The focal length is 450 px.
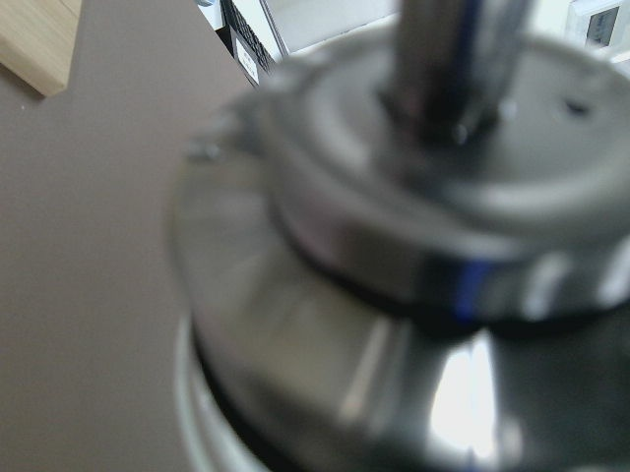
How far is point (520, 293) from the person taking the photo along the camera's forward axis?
0.215 meters

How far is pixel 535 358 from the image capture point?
0.576 ft

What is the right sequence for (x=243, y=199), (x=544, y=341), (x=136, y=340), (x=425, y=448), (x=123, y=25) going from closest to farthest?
(x=425, y=448) < (x=544, y=341) < (x=243, y=199) < (x=136, y=340) < (x=123, y=25)

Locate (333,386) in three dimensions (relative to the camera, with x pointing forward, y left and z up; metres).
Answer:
(0.150, -0.006, -0.050)

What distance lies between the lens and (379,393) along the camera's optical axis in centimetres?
15.0

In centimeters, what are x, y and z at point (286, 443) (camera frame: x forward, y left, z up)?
(15.5, 1.0, -7.2)

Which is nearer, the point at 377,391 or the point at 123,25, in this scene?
the point at 377,391

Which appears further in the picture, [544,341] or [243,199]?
[243,199]

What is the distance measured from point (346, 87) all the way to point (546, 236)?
0.143 meters

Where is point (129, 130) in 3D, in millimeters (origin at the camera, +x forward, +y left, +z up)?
(359, 147, 82)

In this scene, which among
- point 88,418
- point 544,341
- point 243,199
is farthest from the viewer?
point 88,418

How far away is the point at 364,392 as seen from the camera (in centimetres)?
14.9

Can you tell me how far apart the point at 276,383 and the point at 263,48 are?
1059mm

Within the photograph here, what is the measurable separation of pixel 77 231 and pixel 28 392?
99mm

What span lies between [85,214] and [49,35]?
11.1 centimetres

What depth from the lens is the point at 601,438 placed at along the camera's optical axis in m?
0.147

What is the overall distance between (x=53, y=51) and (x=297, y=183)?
0.181m

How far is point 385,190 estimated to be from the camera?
0.234 m

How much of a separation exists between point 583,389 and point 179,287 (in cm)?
29.3

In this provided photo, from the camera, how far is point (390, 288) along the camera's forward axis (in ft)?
0.680

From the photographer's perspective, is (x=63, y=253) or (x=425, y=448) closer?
(x=425, y=448)

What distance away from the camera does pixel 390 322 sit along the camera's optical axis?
175 mm

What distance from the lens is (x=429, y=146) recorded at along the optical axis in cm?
26.5
